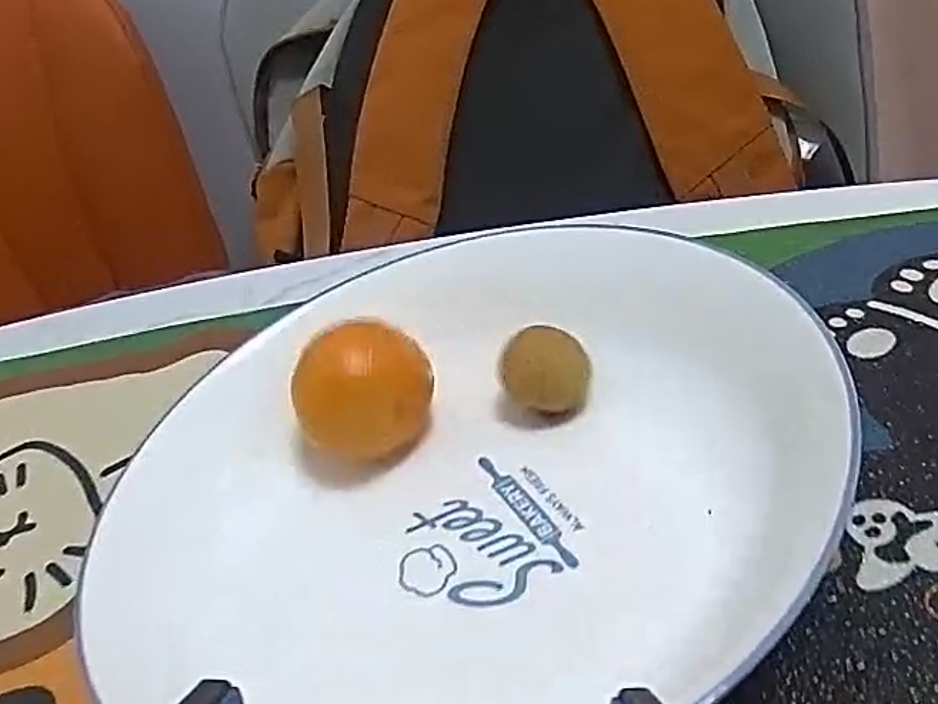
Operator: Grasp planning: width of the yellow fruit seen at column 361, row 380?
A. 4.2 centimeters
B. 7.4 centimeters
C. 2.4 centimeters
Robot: A
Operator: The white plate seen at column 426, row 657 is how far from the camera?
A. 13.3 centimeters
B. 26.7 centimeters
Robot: B
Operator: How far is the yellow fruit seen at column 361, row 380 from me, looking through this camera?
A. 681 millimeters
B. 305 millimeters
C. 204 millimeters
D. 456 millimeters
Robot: B
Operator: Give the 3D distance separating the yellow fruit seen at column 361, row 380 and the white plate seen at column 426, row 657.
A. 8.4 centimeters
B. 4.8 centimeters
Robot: A
